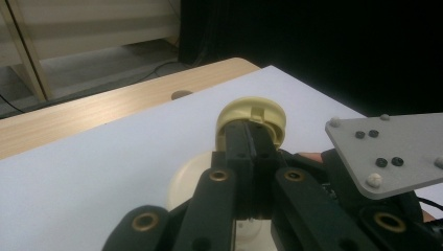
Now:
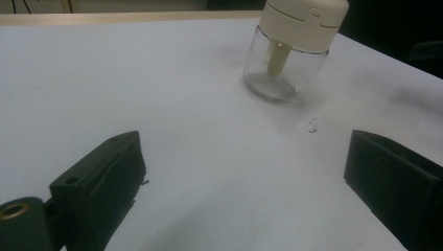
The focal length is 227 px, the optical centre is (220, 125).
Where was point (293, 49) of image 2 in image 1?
out of view
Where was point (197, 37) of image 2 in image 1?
[118, 159]
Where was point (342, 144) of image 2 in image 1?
out of view
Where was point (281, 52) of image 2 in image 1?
out of view
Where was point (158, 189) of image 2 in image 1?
out of view
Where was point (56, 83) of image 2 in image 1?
out of view
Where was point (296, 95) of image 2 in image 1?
out of view
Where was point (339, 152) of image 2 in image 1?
out of view
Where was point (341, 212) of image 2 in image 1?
out of view
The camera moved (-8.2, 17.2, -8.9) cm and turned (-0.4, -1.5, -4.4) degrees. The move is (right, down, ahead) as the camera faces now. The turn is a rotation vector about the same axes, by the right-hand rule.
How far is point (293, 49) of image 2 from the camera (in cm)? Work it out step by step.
In image 1: out of view, so can't triangulate
Depth ≈ 22.3 cm
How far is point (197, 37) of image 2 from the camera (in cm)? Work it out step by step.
In image 1: (118, 159)
Lens distortion: small
With the camera's turn undone = (118, 159) rotated by (0.4, 1.5, 4.4) degrees = (123, 149)
Parallax in y = 149 − 37 = 112 px
Pixels from centre = 149 − 125 = 24 px
Depth = (focal length × move down − pixels from centre × move ahead) / parallax = (227 × 17.2 − 24 × (-8.9)) / 112 = (3904.4 − (-213.6)) / 112 = 4118 / 112 = 36.8 cm
